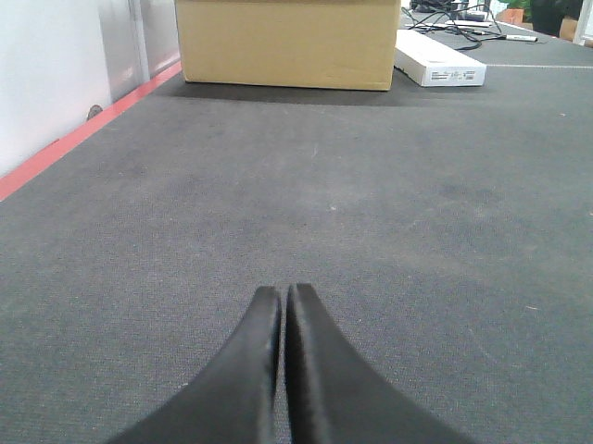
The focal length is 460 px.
The box at x=288, y=42 and the surface at x=26, y=72 are 0.50 meters apart.
From where the picture was taken, the box at x=288, y=42 is about 0.96 meters away.
Looking through the camera, the surface at x=119, y=138 is about 0.71 meters away.
The straight-line distance between the surface at x=391, y=422 and the surface at x=539, y=110 is 0.95 meters.
